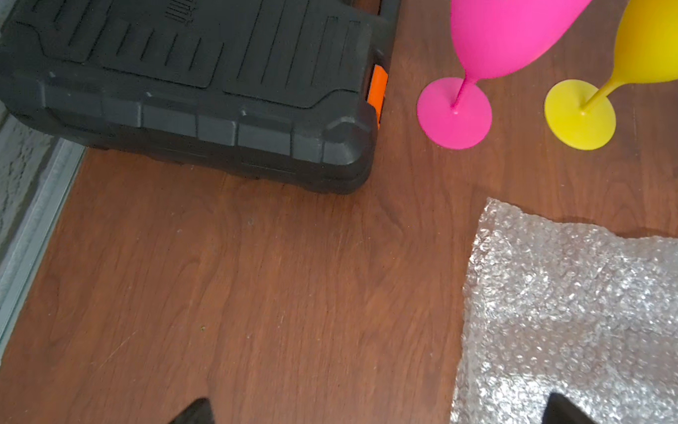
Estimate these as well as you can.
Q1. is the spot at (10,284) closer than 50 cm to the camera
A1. yes

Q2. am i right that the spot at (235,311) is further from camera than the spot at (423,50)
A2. no

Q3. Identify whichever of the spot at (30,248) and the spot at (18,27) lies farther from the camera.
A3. the spot at (30,248)

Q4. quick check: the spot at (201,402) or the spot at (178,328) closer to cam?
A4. the spot at (201,402)

